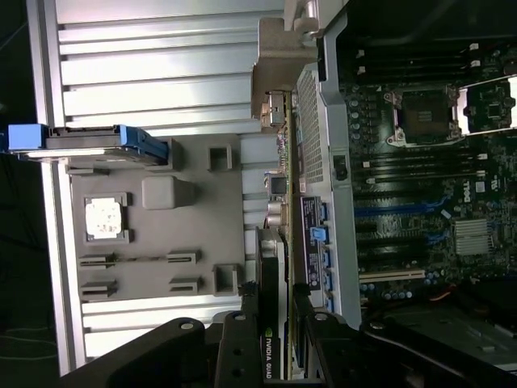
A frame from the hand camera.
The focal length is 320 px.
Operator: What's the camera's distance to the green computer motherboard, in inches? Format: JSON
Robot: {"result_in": 15.8}
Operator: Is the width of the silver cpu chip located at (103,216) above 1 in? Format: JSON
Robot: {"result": true}
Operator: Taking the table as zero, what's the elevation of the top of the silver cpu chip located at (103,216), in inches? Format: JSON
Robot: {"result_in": 0.9}
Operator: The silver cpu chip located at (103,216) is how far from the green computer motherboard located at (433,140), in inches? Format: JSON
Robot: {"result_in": 16.8}
